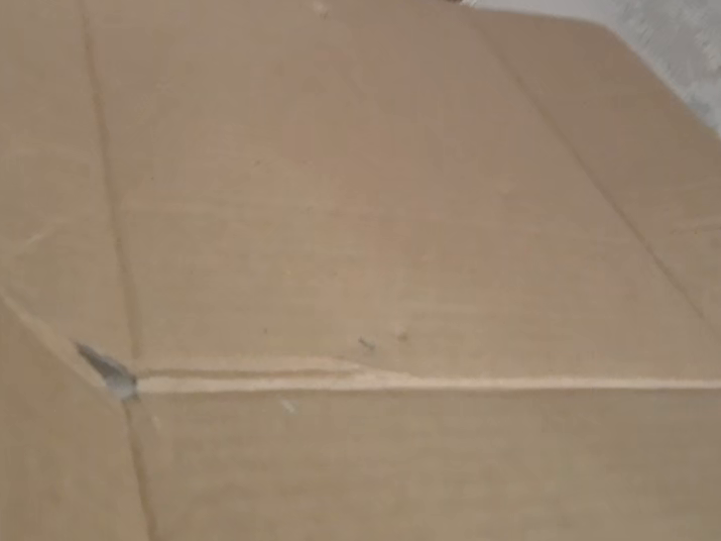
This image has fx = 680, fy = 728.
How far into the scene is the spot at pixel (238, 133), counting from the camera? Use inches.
6.3 inches

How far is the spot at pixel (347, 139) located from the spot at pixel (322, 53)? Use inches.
1.2 inches

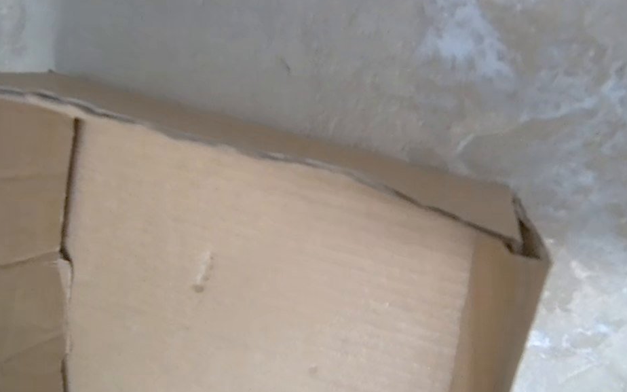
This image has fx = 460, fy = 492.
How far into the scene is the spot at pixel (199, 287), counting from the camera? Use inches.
6.5 inches

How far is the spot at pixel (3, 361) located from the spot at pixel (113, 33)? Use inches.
4.2 inches

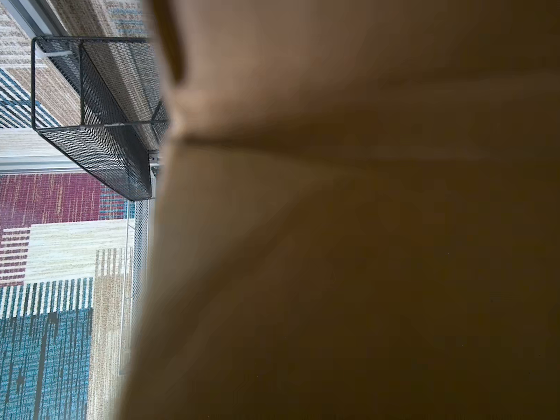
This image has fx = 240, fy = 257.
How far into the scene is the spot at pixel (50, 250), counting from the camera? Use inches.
22.4 inches

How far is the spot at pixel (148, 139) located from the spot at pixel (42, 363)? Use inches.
21.7 inches

